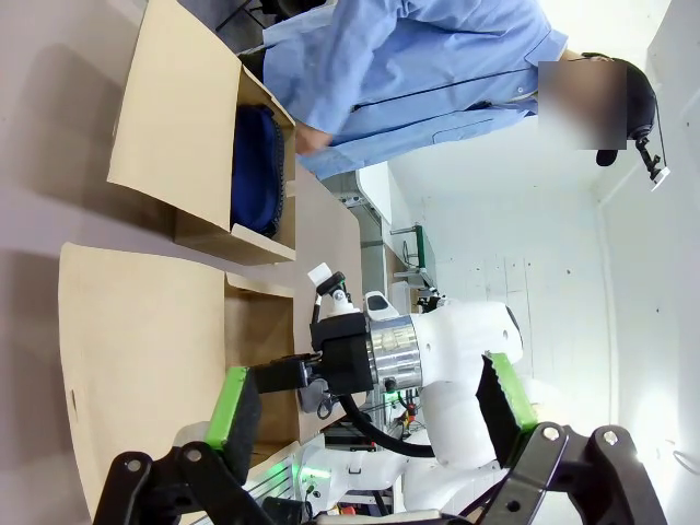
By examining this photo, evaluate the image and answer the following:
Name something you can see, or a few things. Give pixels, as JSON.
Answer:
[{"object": "navy pouch", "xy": [257, 168]}]

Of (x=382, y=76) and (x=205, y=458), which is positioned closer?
(x=205, y=458)

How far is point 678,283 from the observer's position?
7.290ft

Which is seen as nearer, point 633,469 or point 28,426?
point 633,469

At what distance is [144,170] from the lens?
29.2 centimetres

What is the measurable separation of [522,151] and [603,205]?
116.8cm

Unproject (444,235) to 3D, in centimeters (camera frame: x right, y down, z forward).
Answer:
(97.6, -33.6, 400.0)

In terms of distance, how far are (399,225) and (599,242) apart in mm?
2553

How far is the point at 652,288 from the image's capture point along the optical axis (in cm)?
261.2

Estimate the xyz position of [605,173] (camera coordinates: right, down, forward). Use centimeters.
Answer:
(260.3, -96.7, 338.1)

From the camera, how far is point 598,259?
3478 millimetres

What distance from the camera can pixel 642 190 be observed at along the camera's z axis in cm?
268.1

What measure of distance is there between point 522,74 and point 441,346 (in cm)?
62.8

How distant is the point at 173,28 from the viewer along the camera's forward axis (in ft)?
1.040

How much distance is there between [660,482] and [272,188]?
348.6 cm

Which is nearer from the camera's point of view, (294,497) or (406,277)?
(294,497)

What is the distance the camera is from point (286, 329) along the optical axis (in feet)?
1.941

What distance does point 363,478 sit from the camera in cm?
95.4
